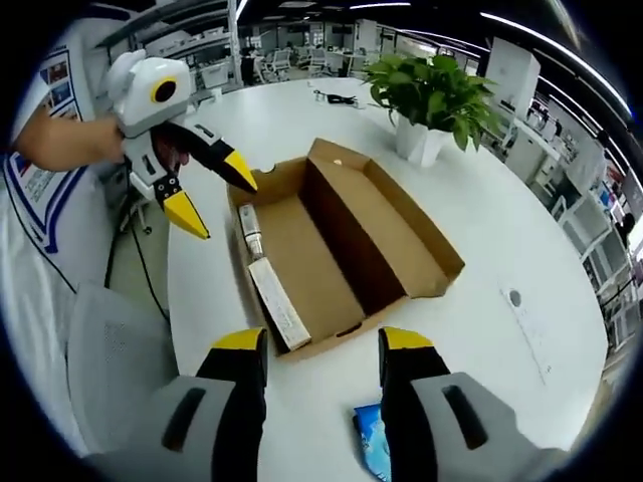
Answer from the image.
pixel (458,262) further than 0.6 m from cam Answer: No.
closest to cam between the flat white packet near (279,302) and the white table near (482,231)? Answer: The flat white packet.
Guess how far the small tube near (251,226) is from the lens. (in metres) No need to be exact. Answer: Roughly 0.34 m.
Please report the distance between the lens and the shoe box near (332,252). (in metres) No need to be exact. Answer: Roughly 0.35 m.
